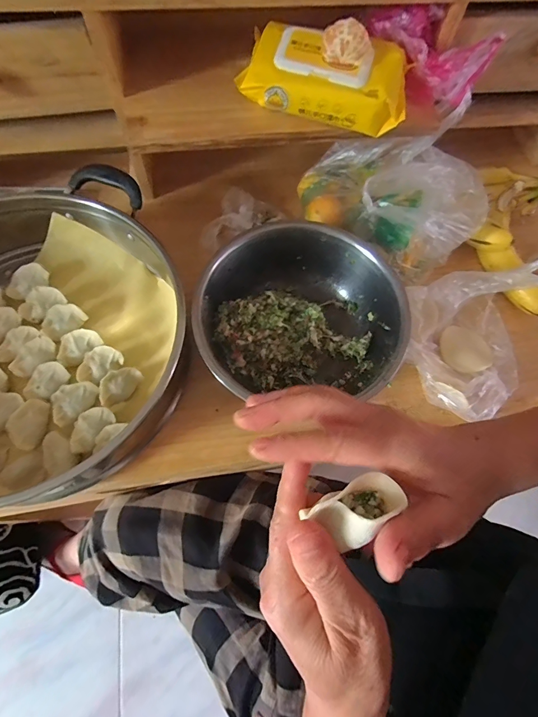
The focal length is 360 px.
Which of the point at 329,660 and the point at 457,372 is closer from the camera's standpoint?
the point at 329,660

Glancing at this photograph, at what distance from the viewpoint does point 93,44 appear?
0.35 metres

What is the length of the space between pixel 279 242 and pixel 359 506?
0.34 meters

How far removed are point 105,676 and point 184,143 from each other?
1097 millimetres

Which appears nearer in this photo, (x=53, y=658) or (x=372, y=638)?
(x=372, y=638)

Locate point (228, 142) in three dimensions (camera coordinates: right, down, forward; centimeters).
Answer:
(-4.4, -23.6, 39.5)

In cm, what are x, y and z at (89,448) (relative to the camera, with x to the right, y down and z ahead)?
(-18.3, 9.2, 37.0)

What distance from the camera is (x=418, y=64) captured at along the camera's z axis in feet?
1.27

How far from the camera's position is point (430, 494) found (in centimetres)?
19.3

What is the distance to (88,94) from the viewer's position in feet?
1.31

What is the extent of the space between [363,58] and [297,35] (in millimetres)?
73

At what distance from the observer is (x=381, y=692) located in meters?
0.17

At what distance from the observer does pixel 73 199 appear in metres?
0.40

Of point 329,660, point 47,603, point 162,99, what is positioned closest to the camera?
point 329,660

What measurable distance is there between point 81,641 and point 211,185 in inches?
40.64

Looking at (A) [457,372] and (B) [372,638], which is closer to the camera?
(B) [372,638]

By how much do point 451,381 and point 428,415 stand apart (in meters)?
0.05

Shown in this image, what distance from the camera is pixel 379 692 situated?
0.571 ft

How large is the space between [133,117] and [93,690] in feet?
3.71

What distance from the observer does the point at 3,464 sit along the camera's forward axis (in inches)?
14.83

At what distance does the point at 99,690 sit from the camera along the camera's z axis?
0.82 metres

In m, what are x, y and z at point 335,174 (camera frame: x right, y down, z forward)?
(0.091, -0.253, 0.497)

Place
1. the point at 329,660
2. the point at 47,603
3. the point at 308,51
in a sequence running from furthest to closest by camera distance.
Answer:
the point at 47,603 → the point at 308,51 → the point at 329,660
